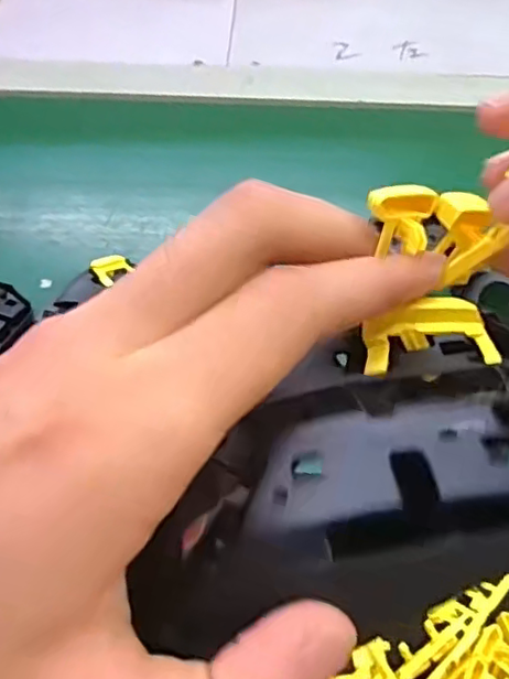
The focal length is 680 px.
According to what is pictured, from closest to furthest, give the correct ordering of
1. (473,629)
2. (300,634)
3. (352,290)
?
(300,634), (352,290), (473,629)

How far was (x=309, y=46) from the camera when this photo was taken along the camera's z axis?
69.0 cm

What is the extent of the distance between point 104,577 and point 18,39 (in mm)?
751

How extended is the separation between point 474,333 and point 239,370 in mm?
59

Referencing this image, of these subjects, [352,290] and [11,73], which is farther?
[11,73]

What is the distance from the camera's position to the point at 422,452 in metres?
0.127

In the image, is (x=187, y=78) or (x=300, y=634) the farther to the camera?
(x=187, y=78)

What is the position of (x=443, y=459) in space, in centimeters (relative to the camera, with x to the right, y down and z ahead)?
(3.4, 2.1, 12.5)

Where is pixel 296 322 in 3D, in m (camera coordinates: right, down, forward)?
(0.008, -0.004, 0.134)

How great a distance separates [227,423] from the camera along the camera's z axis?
129 millimetres

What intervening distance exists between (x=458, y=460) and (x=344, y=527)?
0.94 inches

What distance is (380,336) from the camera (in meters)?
0.157

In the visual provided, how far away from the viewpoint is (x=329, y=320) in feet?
0.449

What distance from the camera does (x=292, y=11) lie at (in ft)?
2.385

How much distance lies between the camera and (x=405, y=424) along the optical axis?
0.131 meters

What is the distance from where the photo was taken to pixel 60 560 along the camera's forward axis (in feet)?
0.383

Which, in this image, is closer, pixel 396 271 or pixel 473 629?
pixel 396 271

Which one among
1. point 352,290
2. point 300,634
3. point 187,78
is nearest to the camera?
point 300,634

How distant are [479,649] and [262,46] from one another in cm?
58.1

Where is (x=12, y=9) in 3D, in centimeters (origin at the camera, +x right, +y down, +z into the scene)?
(-27.7, -37.8, 75.0)

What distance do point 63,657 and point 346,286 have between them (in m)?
0.084

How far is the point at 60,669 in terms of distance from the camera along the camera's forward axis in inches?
4.62

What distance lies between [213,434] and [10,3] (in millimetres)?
794
